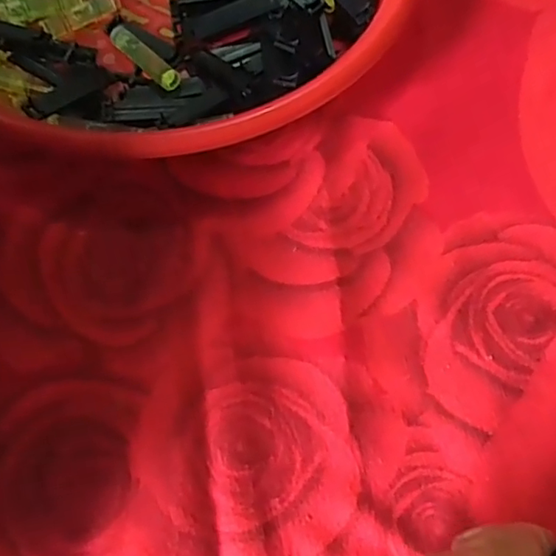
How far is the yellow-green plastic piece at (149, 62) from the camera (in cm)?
27.2
